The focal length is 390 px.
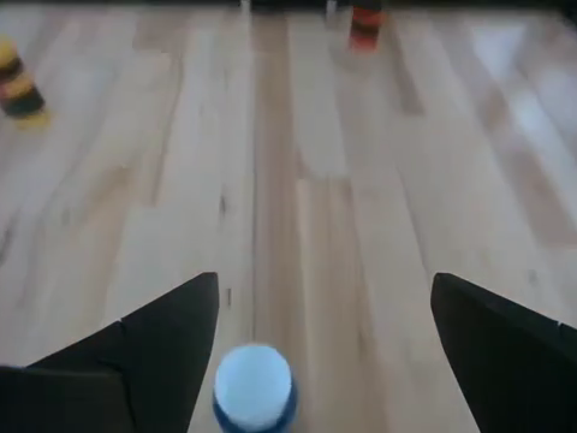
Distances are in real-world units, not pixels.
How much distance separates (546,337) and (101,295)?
25.8 cm

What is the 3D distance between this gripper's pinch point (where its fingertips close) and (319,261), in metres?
0.170

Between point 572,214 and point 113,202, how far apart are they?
14.48 inches

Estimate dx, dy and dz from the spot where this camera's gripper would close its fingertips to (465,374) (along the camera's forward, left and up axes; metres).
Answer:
(-0.020, -0.028, -0.017)

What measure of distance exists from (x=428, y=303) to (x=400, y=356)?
1.70 inches

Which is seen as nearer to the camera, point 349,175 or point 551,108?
point 349,175

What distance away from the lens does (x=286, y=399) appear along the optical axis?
13.4cm

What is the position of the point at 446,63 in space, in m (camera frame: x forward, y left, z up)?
(0.434, -0.179, 0.173)

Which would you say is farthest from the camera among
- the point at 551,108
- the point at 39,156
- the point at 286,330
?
the point at 551,108

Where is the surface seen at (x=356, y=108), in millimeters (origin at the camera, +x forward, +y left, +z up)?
(381, -67, 106)

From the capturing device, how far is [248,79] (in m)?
0.404

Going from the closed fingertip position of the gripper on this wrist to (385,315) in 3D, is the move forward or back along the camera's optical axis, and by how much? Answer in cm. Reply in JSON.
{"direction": "forward", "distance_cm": 14.6}

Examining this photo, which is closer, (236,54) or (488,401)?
(488,401)

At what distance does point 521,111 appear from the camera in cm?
38.6

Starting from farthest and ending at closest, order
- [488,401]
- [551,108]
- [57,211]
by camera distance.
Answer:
[551,108] > [57,211] > [488,401]

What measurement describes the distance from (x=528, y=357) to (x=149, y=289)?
0.239 m

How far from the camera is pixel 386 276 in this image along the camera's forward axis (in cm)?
27.3

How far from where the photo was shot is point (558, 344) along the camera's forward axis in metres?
0.065

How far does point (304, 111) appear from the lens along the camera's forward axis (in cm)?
37.6

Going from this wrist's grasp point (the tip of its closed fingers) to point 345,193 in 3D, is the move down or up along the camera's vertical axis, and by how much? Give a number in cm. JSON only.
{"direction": "up", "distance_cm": 3.9}

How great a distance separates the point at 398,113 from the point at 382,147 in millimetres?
53

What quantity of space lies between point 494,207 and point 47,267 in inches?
13.38

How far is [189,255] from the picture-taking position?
0.279m

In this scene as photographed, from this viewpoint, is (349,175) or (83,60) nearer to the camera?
(349,175)

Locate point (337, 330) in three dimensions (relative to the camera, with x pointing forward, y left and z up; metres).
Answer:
(0.249, -0.031, -0.073)

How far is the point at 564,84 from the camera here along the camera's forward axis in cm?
41.6

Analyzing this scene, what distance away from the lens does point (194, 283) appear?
94 mm
